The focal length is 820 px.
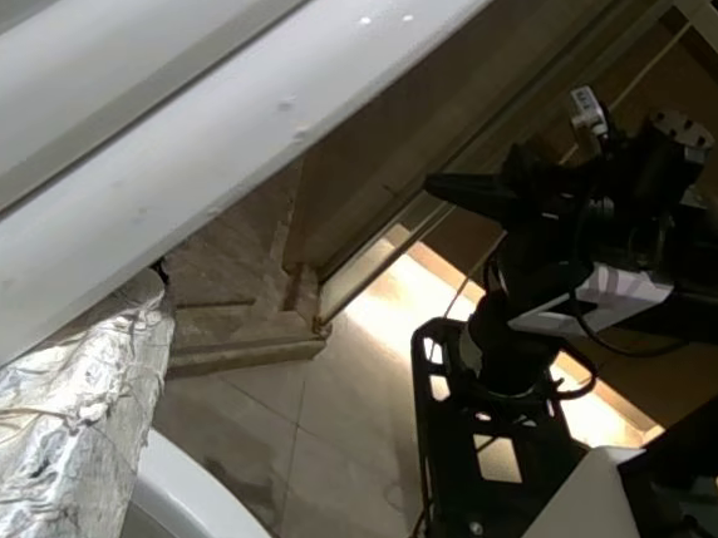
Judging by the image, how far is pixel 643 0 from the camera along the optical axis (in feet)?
4.025

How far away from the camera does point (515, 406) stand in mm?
741

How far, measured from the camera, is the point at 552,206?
63.0cm

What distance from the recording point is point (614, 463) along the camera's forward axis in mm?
429

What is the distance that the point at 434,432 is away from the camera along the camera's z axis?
703 mm

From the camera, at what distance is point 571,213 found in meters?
0.625

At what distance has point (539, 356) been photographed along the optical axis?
0.709 metres

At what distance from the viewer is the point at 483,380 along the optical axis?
29.10 inches

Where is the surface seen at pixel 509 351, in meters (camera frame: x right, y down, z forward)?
(0.135, 0.074, 0.714)

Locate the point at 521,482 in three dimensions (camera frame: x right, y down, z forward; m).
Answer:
(0.143, 0.187, 0.694)

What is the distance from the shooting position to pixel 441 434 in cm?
70.6

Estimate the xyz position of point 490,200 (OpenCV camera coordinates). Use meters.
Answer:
(0.104, -0.054, 0.634)
